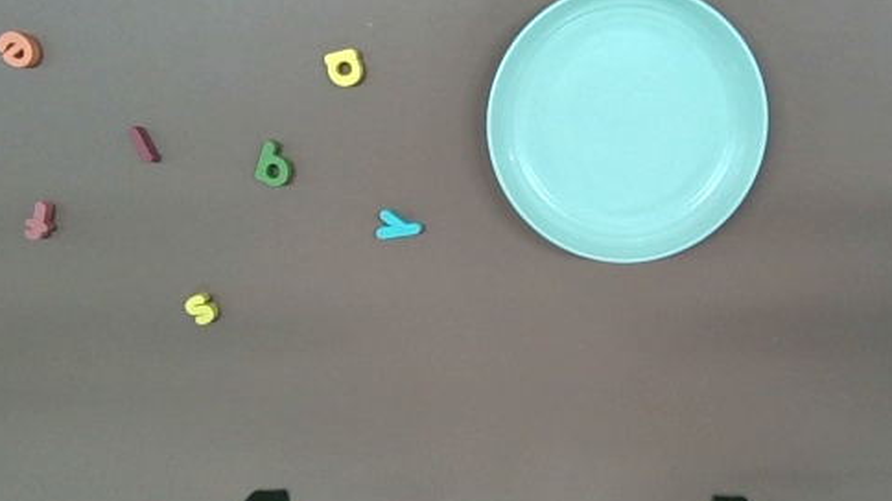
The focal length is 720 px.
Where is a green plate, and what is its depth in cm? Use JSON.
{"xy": [629, 93], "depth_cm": 52.0}
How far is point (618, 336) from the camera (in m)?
0.579
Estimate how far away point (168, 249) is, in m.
0.575
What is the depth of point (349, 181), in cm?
55.3
